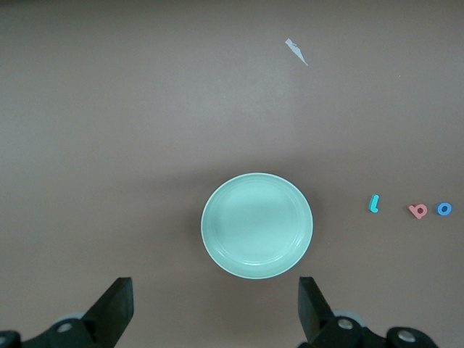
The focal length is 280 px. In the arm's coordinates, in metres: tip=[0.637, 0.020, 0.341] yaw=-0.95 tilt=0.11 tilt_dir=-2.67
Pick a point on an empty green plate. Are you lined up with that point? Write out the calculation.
Empty green plate: pixel (257, 224)
Going straight down, the gripper lands at: (231, 173)
Error right in the image ≈ 0.046 m
Error up in the image ≈ -0.093 m
Image right, in the arm's axes = (cos(yaw), sin(yaw)) = (cos(-0.95), sin(-0.95)) = (0.582, -0.813)
Image up, in the arm's axes = (-sin(yaw), cos(yaw)) = (0.813, 0.582)
Move = error right × image right + error up × image up = 0.046 × (0.582, -0.813) + (-0.093) × (0.813, 0.582) = (-0.049, -0.092) m
New position = tip + move = (0.637, 0.020) + (-0.049, -0.092) = (0.588, -0.072) m
Distance to move = √((-0.049)² + (-0.092)²) = 0.104 m
Lined up (within 0.02 m)? 0.104 ≥ 0.02, so no
